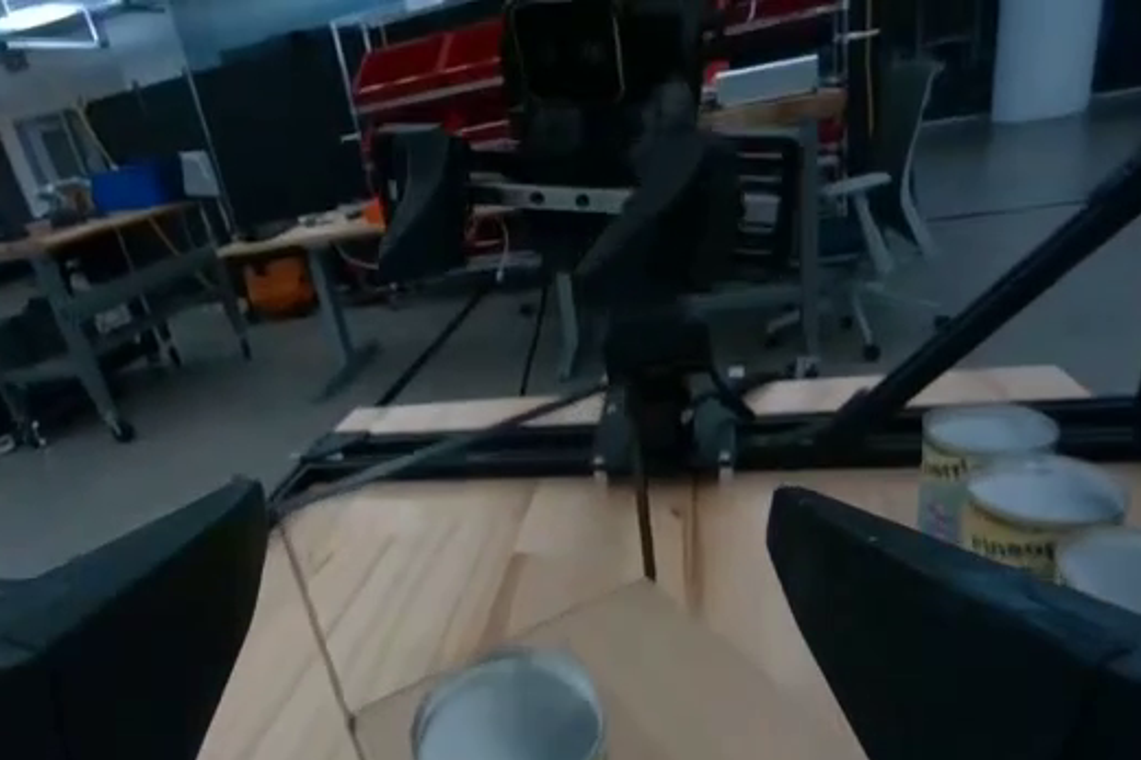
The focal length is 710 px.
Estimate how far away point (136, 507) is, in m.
2.856
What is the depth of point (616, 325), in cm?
58.2
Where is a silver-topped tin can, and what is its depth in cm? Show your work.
Position in the image: (506, 721)
Endpoints: (415, 718), (603, 718)
Size in pixels = 603 - 415 = 188 px
Physical size ~ 6.4 cm
Depth = focal length * physical size / size in pixels = 710 * 6.4 / 188 = 24.2 cm
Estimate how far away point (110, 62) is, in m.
5.079
